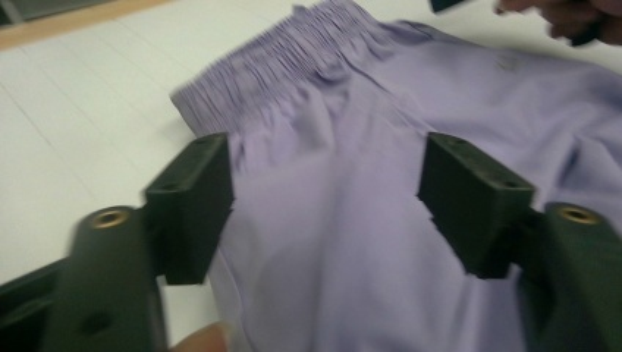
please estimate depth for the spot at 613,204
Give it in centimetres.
21.1 cm.
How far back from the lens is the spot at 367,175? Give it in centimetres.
21.5 cm.
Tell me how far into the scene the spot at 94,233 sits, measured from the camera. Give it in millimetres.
68 mm.
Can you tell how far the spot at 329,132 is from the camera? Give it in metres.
0.240 m.
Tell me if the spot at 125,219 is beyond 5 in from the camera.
No.
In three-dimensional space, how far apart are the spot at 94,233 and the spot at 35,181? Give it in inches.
7.1 in.
